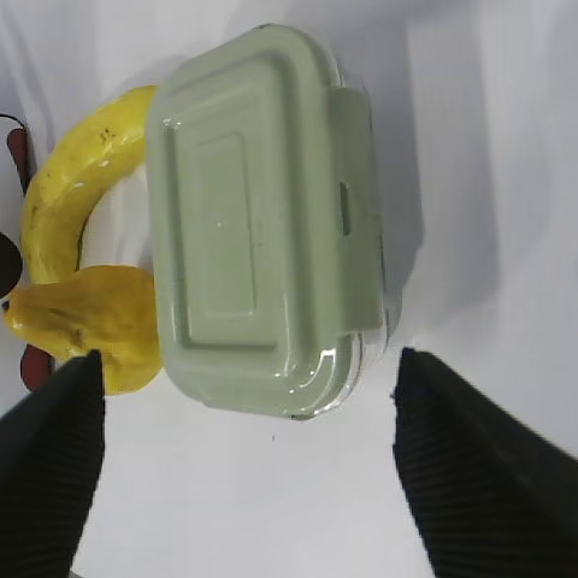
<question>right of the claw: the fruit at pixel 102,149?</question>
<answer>no</answer>
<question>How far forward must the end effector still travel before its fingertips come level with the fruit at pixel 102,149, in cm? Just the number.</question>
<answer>23.9</answer>
